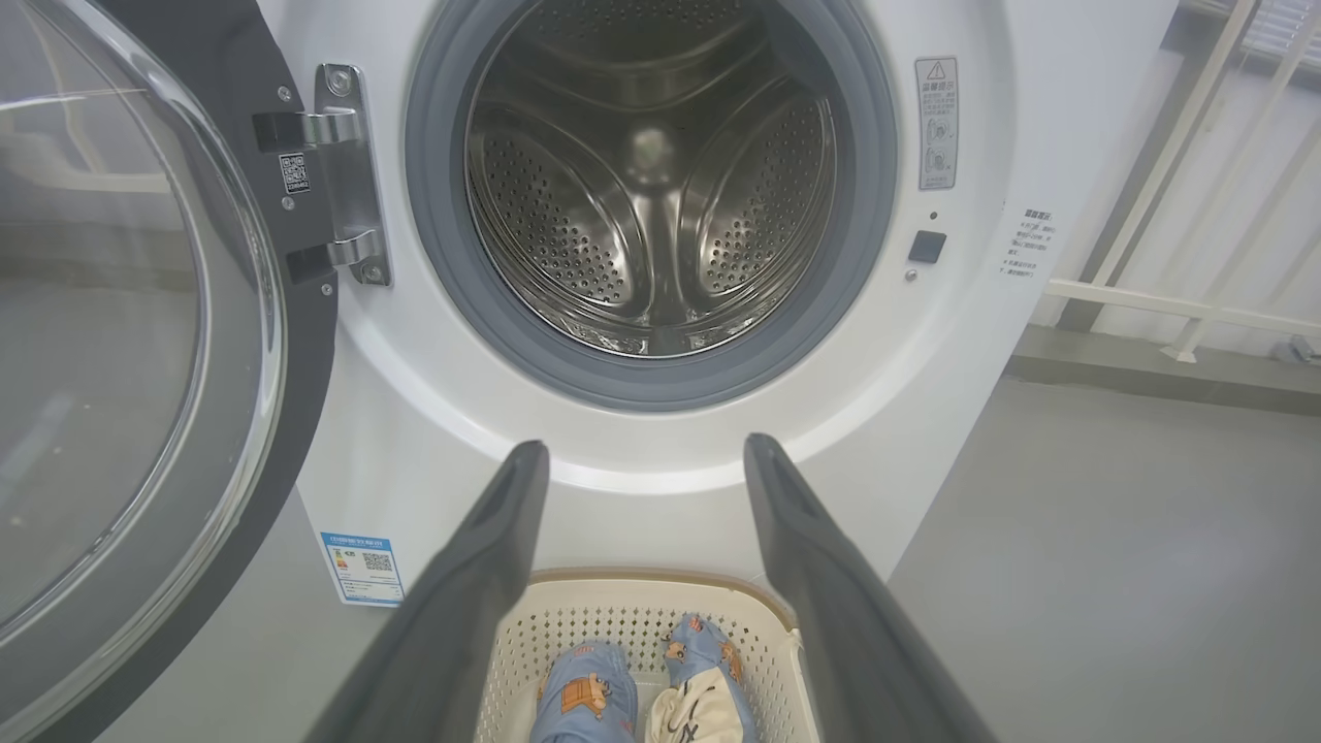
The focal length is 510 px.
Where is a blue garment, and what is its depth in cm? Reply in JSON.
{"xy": [589, 689], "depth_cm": 44.2}
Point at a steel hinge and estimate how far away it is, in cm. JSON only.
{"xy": [332, 130], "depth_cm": 29.8}
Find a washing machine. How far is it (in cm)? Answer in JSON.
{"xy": [415, 233], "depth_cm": 35.6}
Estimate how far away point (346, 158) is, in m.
0.315
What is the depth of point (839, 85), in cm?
31.2
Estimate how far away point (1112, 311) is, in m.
1.502
